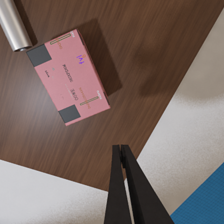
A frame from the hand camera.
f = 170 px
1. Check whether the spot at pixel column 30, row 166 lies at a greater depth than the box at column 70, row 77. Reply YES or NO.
YES
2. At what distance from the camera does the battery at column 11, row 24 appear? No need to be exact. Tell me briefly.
14 cm.
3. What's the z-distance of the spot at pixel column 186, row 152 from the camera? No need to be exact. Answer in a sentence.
It's about 22 cm away.
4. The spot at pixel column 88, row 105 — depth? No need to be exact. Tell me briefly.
Roughly 15 cm.
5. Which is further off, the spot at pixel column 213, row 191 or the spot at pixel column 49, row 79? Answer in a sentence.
It would be the spot at pixel column 213, row 191.
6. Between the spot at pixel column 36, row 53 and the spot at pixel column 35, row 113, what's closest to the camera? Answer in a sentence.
Pretty sure it's the spot at pixel column 36, row 53.
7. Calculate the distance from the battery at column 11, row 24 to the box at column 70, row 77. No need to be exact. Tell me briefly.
Roughly 7 cm in a straight line.
